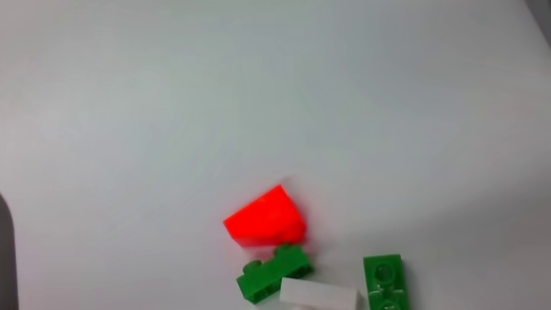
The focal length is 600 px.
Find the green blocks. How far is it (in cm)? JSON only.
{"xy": [385, 307], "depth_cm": 24.0}
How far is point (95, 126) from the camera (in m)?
0.333
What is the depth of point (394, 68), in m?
0.294
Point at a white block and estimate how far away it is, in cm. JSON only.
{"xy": [319, 299], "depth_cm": 24.5}
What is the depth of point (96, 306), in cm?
28.6
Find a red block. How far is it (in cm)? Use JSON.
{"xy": [264, 218], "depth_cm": 26.7}
